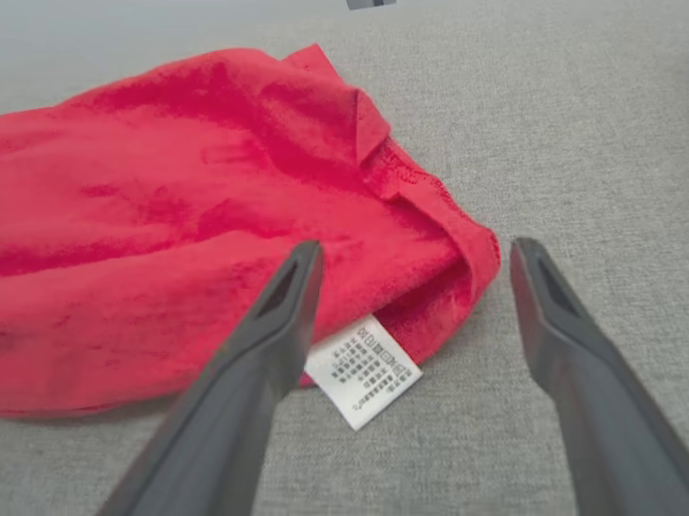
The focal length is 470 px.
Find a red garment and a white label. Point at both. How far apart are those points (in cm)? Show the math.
Red garment: pixel (45, 244), depth ≈ 15.8 cm
White label: pixel (361, 370), depth ≈ 13.8 cm
Gap across the image ≈ 11.6 cm
Depth gap = 15.8 - 13.8 = 2.0 cm
Straight-line distance = √(gap across the image² + depth gap²) = √(11.6² + 2.0²) = 11.8 cm
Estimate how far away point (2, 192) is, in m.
0.184
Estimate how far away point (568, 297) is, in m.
0.086
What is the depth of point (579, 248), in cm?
16.2
